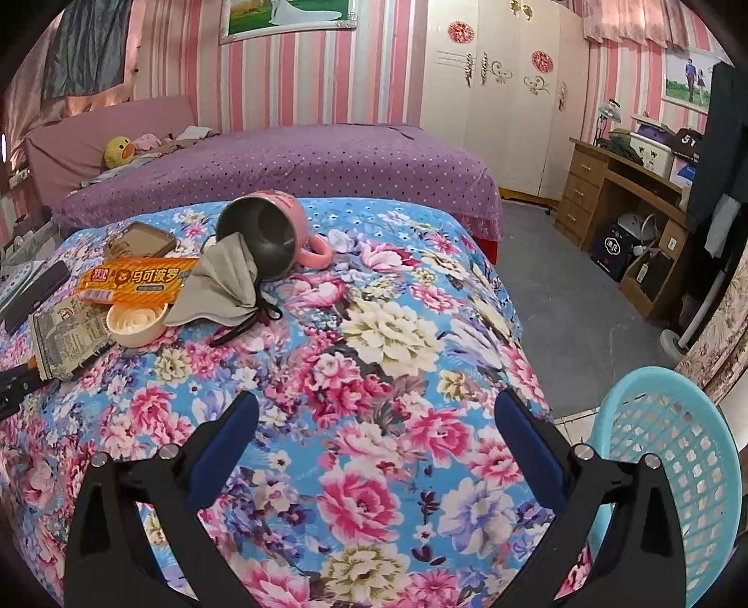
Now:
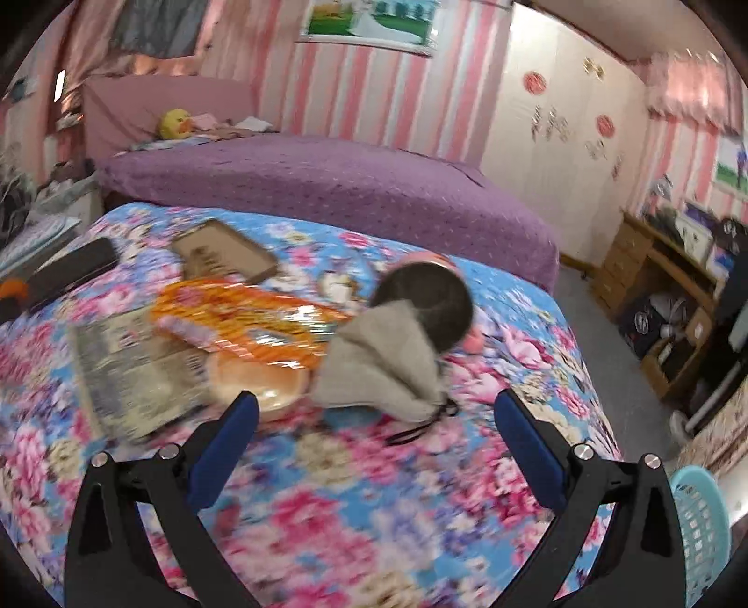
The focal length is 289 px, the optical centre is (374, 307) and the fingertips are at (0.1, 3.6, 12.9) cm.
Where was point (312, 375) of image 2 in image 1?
[172, 306]
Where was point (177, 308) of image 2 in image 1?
[92, 284]
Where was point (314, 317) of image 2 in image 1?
[182, 268]
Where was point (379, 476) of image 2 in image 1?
[204, 373]
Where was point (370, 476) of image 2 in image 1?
[197, 373]
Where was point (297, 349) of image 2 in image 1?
[166, 291]
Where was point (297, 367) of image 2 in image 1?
[164, 304]
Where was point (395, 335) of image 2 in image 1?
[222, 260]
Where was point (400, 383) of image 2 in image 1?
[230, 298]
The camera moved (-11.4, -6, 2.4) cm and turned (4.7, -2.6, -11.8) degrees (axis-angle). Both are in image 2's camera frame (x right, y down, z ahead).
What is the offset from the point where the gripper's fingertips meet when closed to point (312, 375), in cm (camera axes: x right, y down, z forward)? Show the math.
Same point in image 1: (172, 306)
Lens distortion: too large to triangulate
Estimated depth ≈ 17.6 cm
Right of the camera ≈ -3.9 cm
Down from the camera ≈ 4.3 cm
From the fingertips = (right, down, depth) − fingertips = (-3.9, 4.3, 17.6) − (0.1, 3.6, 12.9) = (-4.0, 0.7, 4.7) cm
Between the fingers? no
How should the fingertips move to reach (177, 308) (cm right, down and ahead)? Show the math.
Same point in image 1: (92, 284)
Lens distortion: too large to triangulate
Estimated depth ≈ 15.9 cm
Right of the camera ≈ -13.1 cm
Down from the camera ≈ 0.1 cm
From the fingertips = (right, down, depth) − fingertips = (-13.1, 0.1, 15.9) − (0.1, 3.6, 12.9) = (-13.2, -3.5, 3.0) cm
Between the fingers? no
